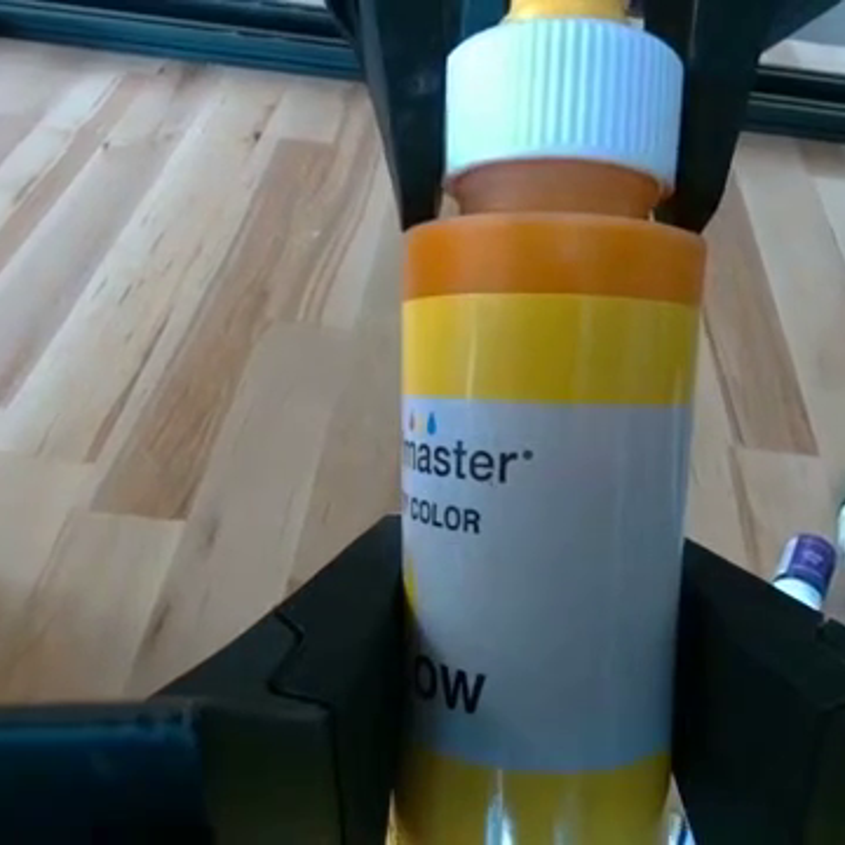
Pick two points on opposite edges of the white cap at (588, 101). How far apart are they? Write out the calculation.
Actual size ≈ 2.5 cm
Edge pixels: (448, 94), (680, 106)
Apparent size = √((680 - 448)² + (106 - 94)²) = 232 px
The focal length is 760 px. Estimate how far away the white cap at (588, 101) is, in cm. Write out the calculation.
Depth = focal length · actual size / apparent size = 760 · 2.5 / 232 = 8.2 cm
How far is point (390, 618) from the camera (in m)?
0.077
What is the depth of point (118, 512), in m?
0.296
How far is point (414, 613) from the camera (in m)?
0.084
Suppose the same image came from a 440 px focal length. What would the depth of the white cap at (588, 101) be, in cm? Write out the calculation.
Depth = focal length · actual size / apparent size = 440 · 2.5 / 232 = 4.7 cm
